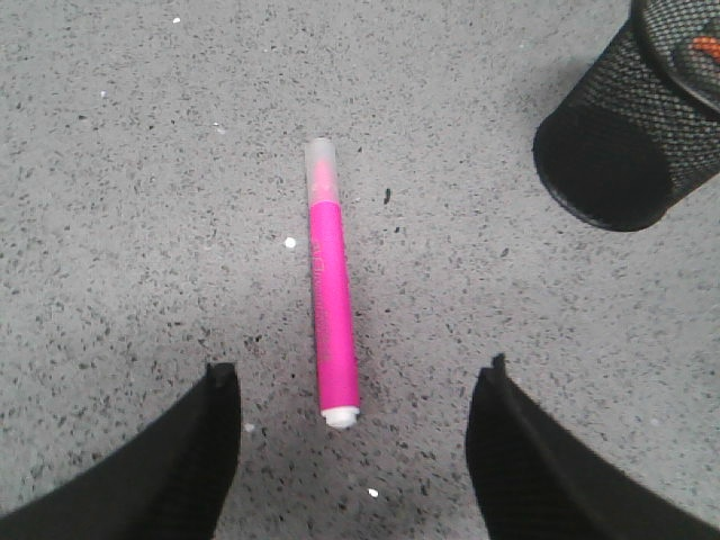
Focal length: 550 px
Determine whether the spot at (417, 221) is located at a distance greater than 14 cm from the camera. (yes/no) Yes
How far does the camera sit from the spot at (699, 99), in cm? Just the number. 20.9
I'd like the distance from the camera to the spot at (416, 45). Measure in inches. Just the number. 12.8
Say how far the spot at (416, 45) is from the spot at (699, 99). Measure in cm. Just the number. 16.3
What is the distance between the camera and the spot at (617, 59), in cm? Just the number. 23.3
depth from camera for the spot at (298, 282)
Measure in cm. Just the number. 25.3
